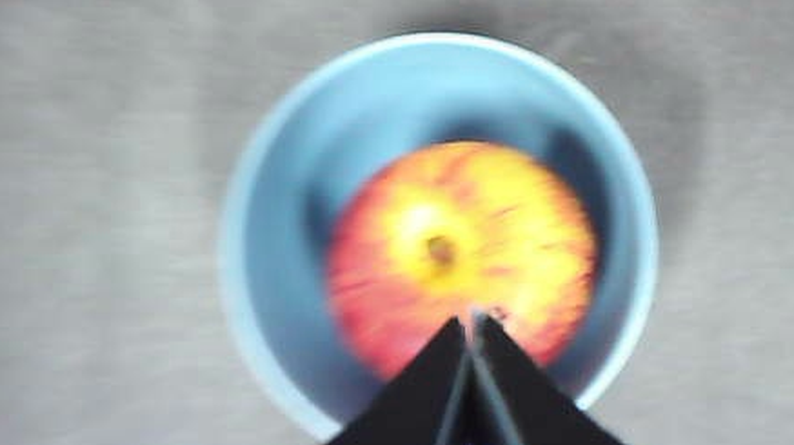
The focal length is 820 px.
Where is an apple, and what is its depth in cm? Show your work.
Location: (462, 227)
Edge pixels: (328, 267), (594, 245)
Size in pixels = √((594 - 328)² + (267 - 245)²) = 267 px
Real size ≈ 7.6 cm
Distance = focal length × real size / size in pixels = 820 × 7.6 / 267 = 23.3 cm
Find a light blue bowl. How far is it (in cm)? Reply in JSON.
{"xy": [397, 95], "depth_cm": 26.8}
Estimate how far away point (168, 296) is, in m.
0.303
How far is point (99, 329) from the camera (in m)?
0.306
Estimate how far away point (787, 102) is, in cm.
27.4
